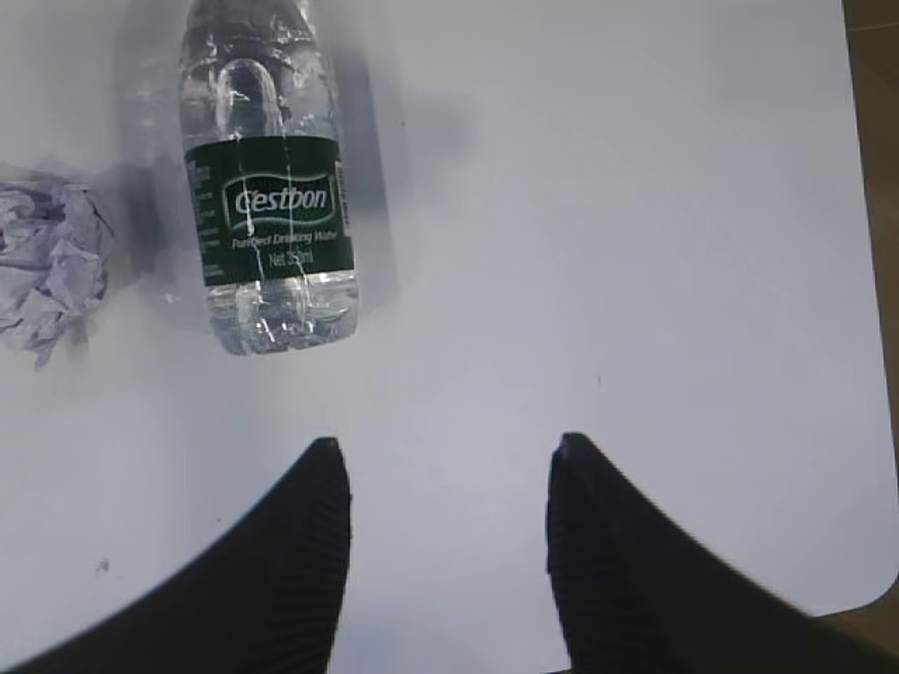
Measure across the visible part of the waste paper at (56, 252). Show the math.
Actual size ~ 7.5 cm
Endpoints: (56, 176), (56, 344)
Apparent size = 344 - 176 = 168 px
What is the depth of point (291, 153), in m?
0.26
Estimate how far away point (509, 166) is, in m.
0.32
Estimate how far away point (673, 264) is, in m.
0.33
